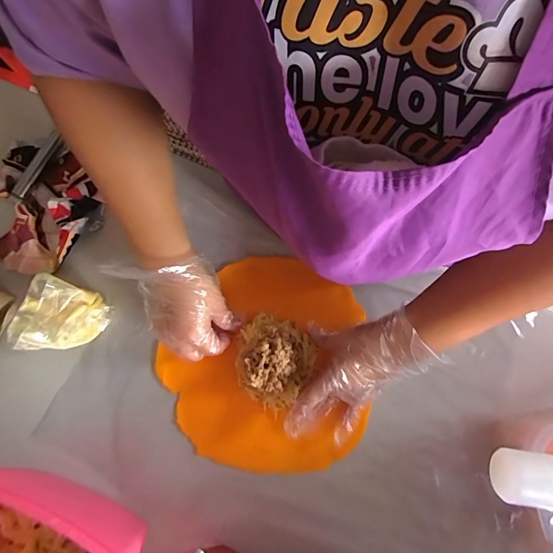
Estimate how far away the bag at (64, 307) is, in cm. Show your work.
Opposite edges: (3, 319), (110, 319)
Actual size ≈ 12.4 cm
Size in the image = 110 - 3 = 107 px
Focal length ≈ 350 px
Depth = focal length · actual size / size in the image = 350 · 12.4 / 107 = 40.6 cm
